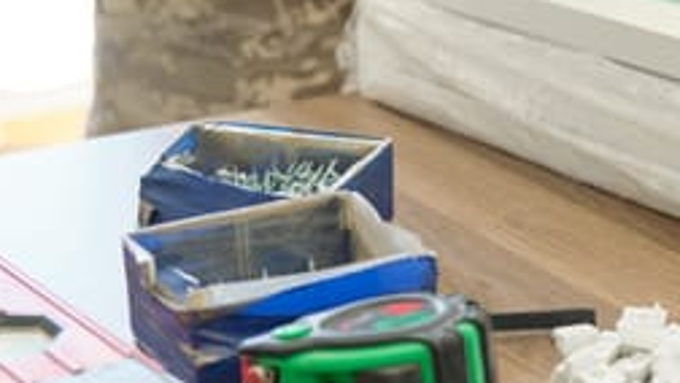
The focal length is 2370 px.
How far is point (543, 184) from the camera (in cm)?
98.6
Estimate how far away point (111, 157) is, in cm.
100.5
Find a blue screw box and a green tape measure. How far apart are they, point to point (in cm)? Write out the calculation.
Blue screw box: at (257, 279), depth ≈ 82.8 cm
Green tape measure: at (371, 370), depth ≈ 75.9 cm
Gap across the image ≈ 5.1 cm
Depth gap = 82.8 - 75.9 = 6.9 cm
Total distance = √(gap across the image² + depth gap²) = √(5.1² + 6.9²) = 8.6 cm
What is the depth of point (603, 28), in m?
0.968
